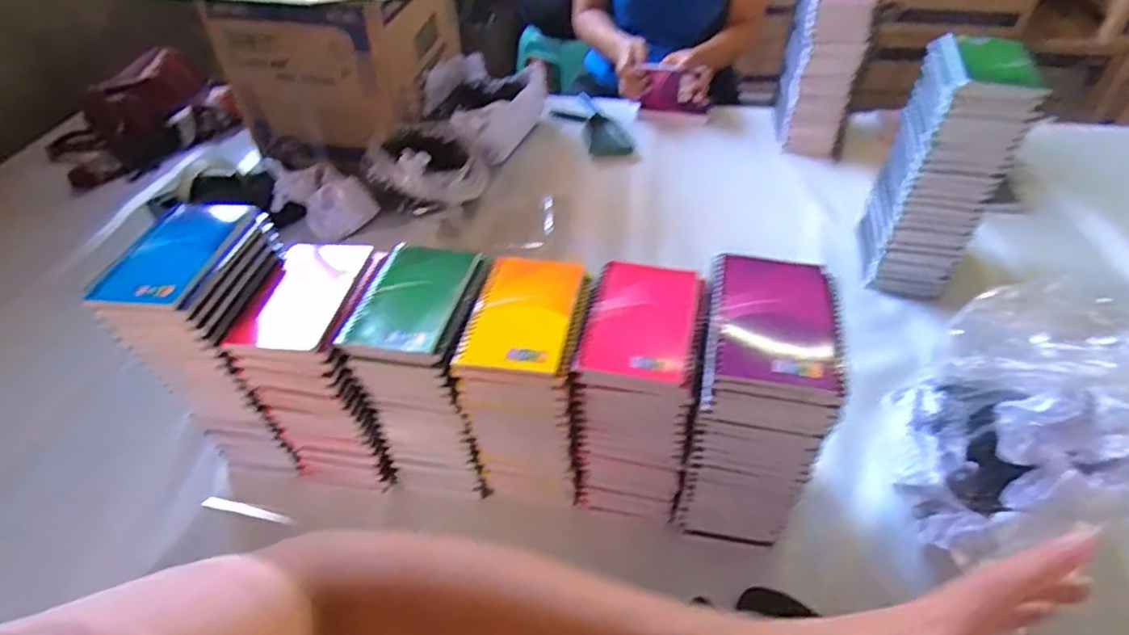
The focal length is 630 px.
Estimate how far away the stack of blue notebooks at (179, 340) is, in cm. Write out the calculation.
Endpoints: (229, 205), (231, 465)
Actual span ≈ 25.7 cm
Apparent span = sqrt((231 - 229)^2 + (465 - 205)^2) = 260 px
Distance from the camera = focal length * actual span / apparent span = 630 * 25.7 / 260 = 62.3 cm
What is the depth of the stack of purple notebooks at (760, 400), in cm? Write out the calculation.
Endpoints: (790, 262), (749, 545)
Actual span ≈ 24.6 cm
Apparent span = sqrt((790 - 749)^2 + (545 - 262)^2) = 286 px
Distance from the camera = focal length * actual span / apparent span = 630 * 24.6 / 286 = 54.2 cm
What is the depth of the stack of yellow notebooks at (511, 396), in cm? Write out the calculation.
Endpoints: (522, 257), (503, 496)
Actual span ≈ 22.3 cm
Apparent span = sqrt((522 - 503)^2 + (496 - 257)^2) = 240 px
Distance from the camera = focal length * actual span / apparent span = 630 * 22.3 / 240 = 58.5 cm
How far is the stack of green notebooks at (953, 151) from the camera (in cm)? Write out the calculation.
Endpoints: (1003, 38), (902, 297)
Actual span ≈ 33.2 cm
Apparent span = sqrt((1003 - 902)^2 + (297 - 38)^2) = 278 px
Distance from the camera = focal length * actual span / apparent span = 630 * 33.2 / 278 = 75.2 cm
